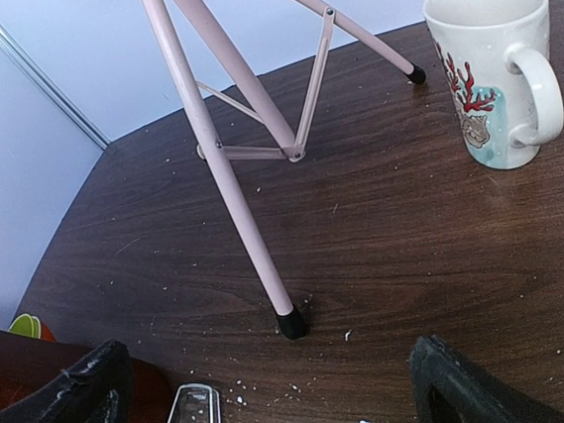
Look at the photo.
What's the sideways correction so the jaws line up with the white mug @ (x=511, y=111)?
right: 0.169 metres
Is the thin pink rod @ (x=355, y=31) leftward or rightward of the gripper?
right
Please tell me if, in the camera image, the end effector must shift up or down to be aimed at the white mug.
up
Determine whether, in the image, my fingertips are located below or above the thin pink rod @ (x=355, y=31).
below
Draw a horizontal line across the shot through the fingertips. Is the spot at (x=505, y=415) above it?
no
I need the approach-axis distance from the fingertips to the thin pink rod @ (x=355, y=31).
0.267 metres
